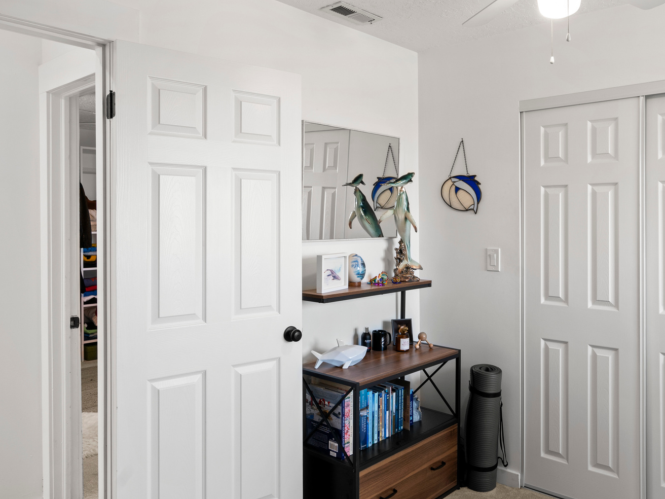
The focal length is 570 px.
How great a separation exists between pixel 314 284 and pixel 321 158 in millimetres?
603

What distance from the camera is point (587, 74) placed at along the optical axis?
101 inches

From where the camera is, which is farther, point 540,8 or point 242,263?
point 242,263

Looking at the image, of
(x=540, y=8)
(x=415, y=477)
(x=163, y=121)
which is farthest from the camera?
(x=415, y=477)

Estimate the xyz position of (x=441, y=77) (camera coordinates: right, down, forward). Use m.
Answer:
(0.62, -0.98, 3.16)

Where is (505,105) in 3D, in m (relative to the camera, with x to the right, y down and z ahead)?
(0.91, -0.75, 2.87)

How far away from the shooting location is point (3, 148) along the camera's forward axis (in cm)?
271

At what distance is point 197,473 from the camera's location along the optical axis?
87.0 inches

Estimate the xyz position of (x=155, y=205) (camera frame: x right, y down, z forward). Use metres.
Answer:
(-0.62, -0.16, 2.12)

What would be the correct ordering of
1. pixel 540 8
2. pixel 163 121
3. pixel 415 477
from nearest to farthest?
pixel 540 8, pixel 163 121, pixel 415 477

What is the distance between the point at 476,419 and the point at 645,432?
0.79 metres

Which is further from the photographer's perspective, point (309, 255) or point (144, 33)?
point (309, 255)

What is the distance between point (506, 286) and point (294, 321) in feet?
3.86

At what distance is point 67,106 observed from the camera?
109 inches

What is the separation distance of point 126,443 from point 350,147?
64.7 inches

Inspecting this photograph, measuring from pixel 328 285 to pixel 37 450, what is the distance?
60.5 inches

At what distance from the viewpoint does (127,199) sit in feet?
6.75

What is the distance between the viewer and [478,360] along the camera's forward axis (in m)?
3.06

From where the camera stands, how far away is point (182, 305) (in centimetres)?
218

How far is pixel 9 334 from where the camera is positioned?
9.02ft

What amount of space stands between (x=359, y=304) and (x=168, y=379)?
1.13m

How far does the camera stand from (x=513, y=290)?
289 cm

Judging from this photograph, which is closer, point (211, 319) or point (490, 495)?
point (211, 319)
